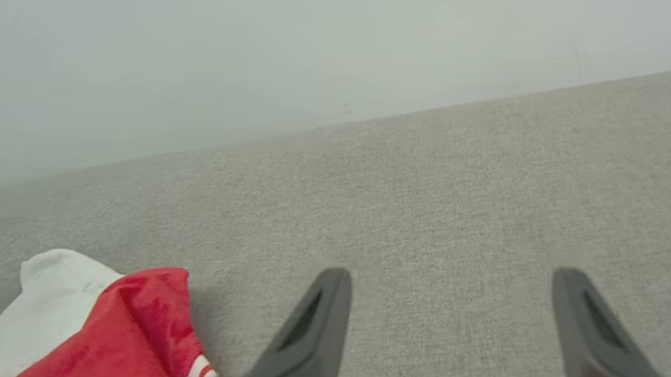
Farther one, pixel (x=437, y=131) or the pale wall located at (x=303, y=10)?
[A] the pale wall located at (x=303, y=10)
[B] pixel (x=437, y=131)
A
Please tell me whether pixel (x=491, y=120) or pixel (x=123, y=323) is farther from the camera.
[A] pixel (x=491, y=120)
[B] pixel (x=123, y=323)
A
depth from camera for pixel (x=149, y=328)
[A] 0.255 m
[B] 0.122 m
A
Looking at this photo, what's the depth of pixel (x=627, y=86)?
[A] 0.391 m
[B] 0.212 m
[C] 0.721 m
A
Verify: pixel (x=559, y=93) has smaller depth from the camera than pixel (x=150, y=123).
[A] Yes
[B] No
A
Estimate, in the real 3D scene, the distance from the pale wall located at (x=303, y=10) to pixel (x=437, y=131).
[A] 0.254 m
[B] 0.143 m
A
How distant is pixel (x=149, y=328) from pixel (x=150, y=123)?
[A] 0.472 m
[B] 0.181 m
[C] 0.292 m
A
